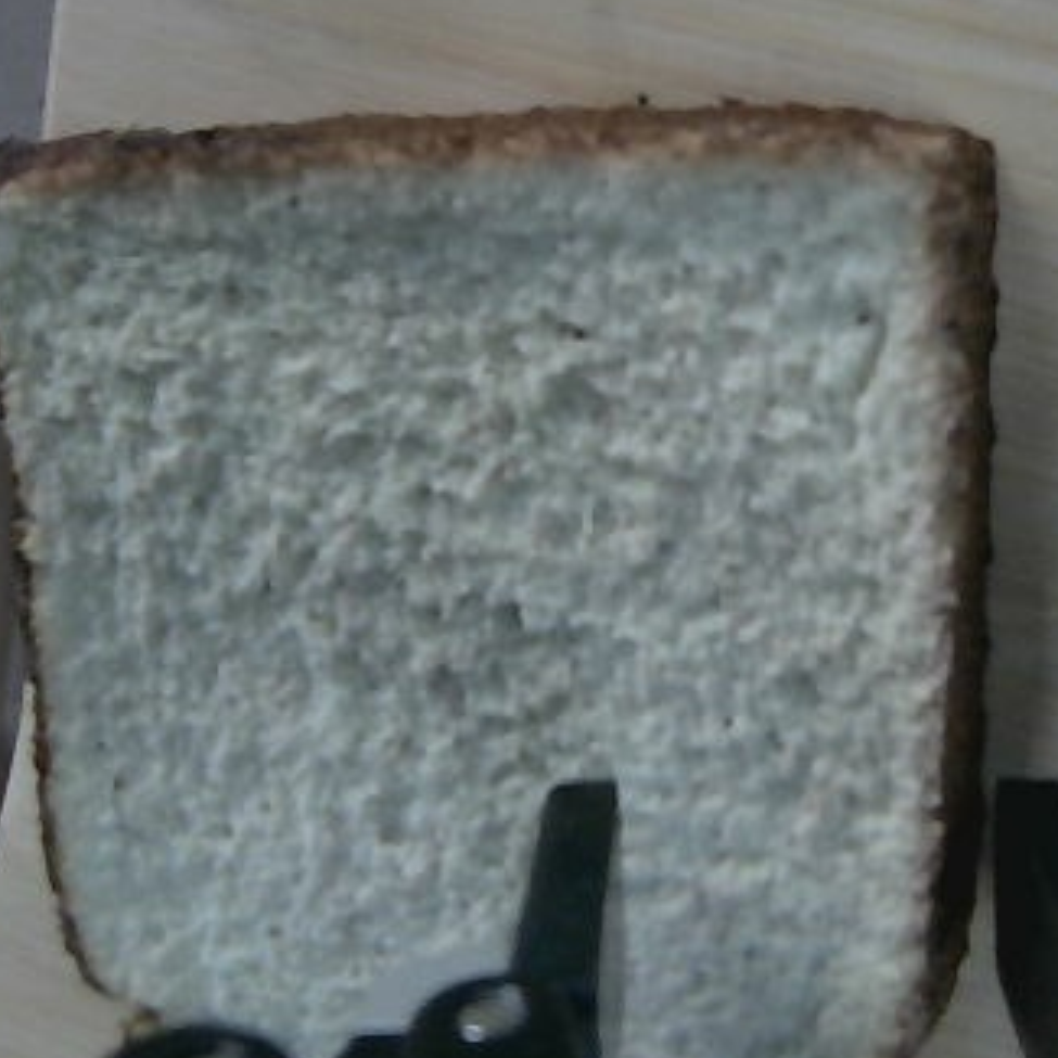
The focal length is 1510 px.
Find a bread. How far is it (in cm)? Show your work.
Location: (473, 463)
Endpoints: (27, 607), (978, 607)
Size in pixels = 978 - 27 = 951 px
True size ≈ 10.0 cm
Depth = focal length × true size / size in pixels = 1510 × 10.0 / 951 = 15.9 cm
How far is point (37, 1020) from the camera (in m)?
0.20
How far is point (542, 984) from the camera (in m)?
0.12
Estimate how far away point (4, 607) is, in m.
0.20
